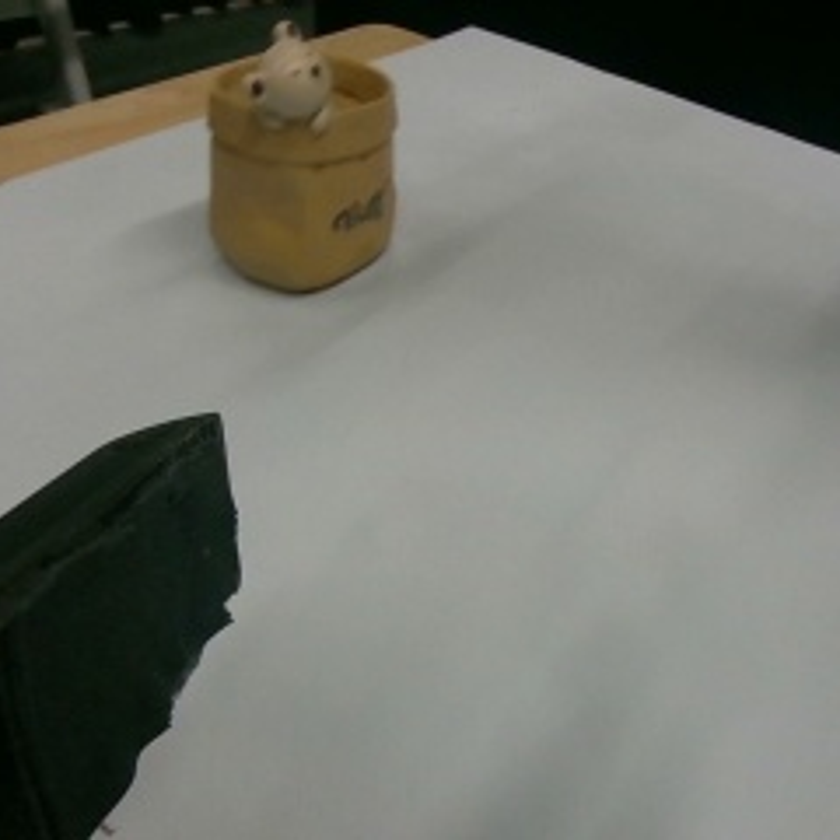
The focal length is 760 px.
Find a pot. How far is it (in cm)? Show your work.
Position in the image: (306, 173)
Edge pixels: (211, 157), (393, 157)
Span in the image = 393 - 211 = 182 px
Physical span ~ 7.4 cm
Depth = focal length * physical span / span in the image = 760 * 7.4 / 182 = 30.9 cm
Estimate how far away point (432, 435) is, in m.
0.285
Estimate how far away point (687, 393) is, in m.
0.324
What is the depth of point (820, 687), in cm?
23.0
